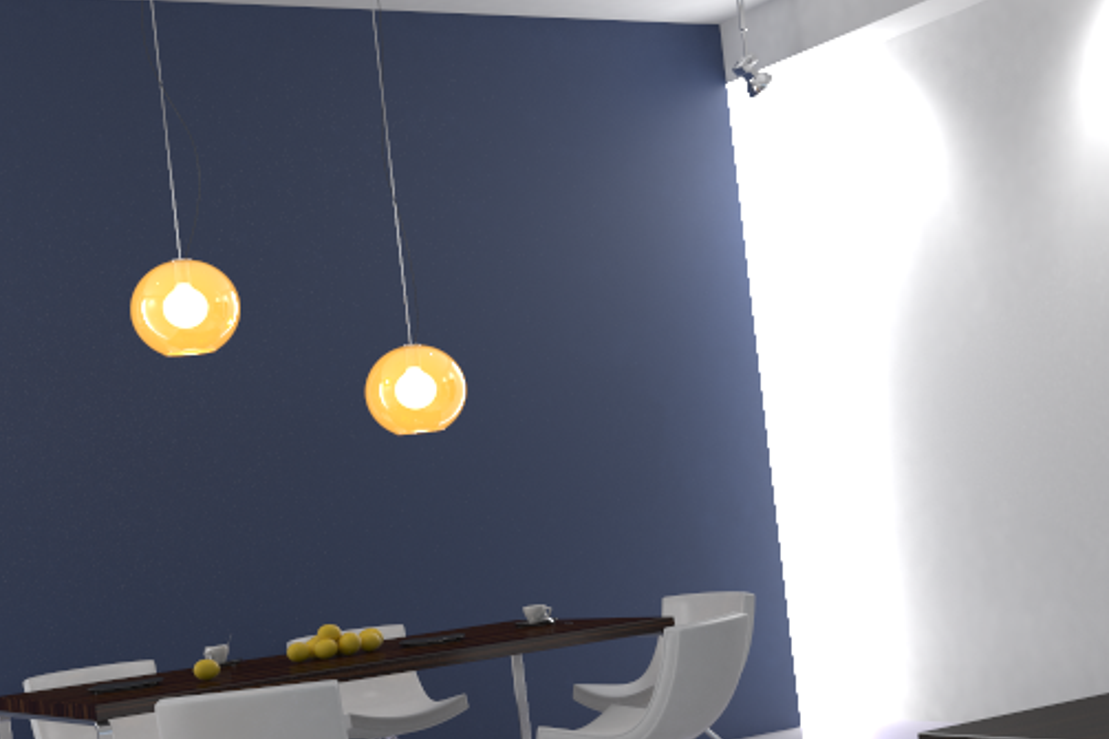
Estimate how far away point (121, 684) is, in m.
6.264
